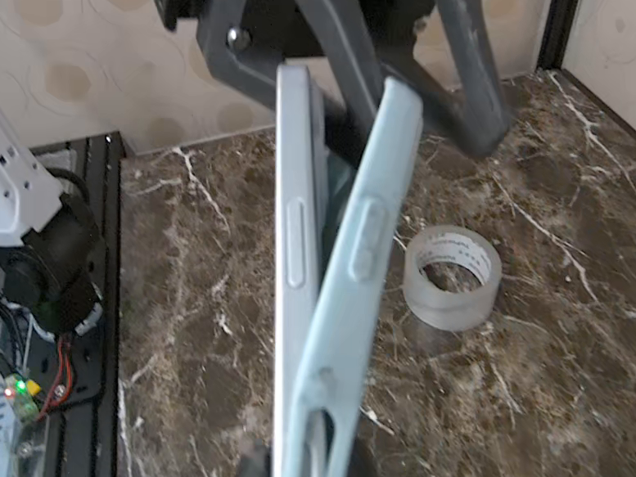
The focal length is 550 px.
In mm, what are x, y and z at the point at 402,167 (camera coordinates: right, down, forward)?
(17, -14, 113)

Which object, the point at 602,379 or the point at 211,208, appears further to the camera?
the point at 211,208

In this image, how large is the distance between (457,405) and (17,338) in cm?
42.6

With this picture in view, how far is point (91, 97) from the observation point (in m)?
0.767

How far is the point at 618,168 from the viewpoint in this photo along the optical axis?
0.730 m

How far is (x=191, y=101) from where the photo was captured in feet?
2.679

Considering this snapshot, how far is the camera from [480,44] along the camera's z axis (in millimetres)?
158

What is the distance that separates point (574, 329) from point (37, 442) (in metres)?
0.525

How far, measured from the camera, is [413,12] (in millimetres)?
185

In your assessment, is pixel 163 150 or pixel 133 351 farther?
pixel 163 150

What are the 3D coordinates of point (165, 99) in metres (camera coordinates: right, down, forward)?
(-0.230, -0.198, 0.802)

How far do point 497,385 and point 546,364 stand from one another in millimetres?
55

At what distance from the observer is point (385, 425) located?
52.3 cm

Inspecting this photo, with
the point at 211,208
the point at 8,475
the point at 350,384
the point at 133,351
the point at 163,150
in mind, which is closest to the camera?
the point at 350,384

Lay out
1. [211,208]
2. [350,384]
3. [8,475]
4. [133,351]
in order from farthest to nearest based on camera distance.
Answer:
[211,208] > [133,351] > [8,475] > [350,384]

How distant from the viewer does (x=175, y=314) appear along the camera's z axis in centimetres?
60.6

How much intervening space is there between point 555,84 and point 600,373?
0.476 meters

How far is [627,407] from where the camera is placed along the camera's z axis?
0.527 metres

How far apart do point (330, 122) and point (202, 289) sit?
509 mm

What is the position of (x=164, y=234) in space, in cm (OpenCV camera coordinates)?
(-19.0, -0.8, 68.1)

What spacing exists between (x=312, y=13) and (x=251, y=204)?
1.895 feet

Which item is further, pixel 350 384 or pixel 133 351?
pixel 133 351

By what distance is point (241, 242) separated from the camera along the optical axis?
66.8cm
